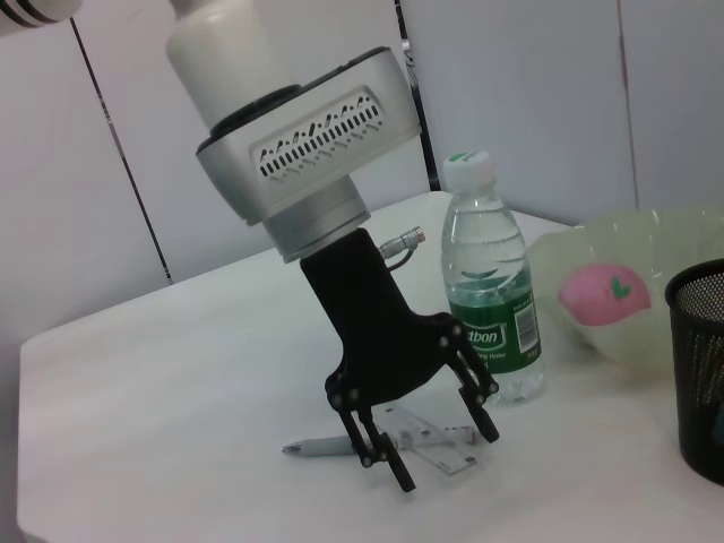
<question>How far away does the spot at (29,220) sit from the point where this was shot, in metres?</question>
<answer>roughly 0.833 metres</answer>
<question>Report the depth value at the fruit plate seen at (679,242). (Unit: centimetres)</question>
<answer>roughly 60.2 centimetres</answer>
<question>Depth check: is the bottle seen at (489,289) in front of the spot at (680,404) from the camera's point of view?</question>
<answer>nope</answer>
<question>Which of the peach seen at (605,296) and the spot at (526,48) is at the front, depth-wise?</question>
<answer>the peach seen at (605,296)</answer>
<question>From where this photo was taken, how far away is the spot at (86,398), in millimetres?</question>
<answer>roughly 658 millimetres</answer>
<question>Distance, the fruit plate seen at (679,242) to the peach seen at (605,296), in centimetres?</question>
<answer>roughly 14.1 centimetres</answer>
